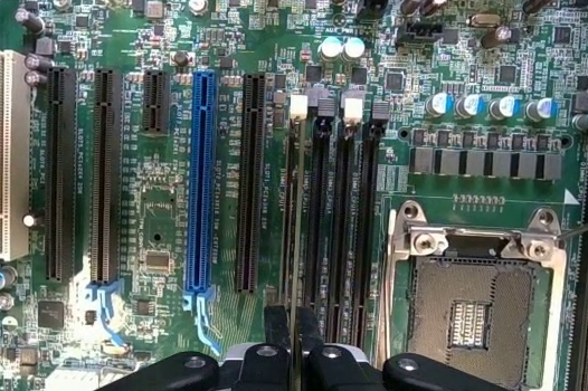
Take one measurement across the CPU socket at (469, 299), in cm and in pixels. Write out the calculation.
True span ≈ 7.7 cm
Opposite edges: (380, 292), (561, 307)
Span in the image = √((561 − 380)² + (307 − 292)²) = 182 px
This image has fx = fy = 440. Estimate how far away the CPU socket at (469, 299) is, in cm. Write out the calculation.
Distance from the camera = focal length × true span / span in the image = 440 × 7.7 / 182 = 18.6 cm
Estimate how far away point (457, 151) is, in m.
0.177
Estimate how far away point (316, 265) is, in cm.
18.4
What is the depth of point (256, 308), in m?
0.189
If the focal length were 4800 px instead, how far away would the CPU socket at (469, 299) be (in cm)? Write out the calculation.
Distance from the camera = focal length × true span / span in the image = 4800 × 7.7 / 182 = 203.1 cm
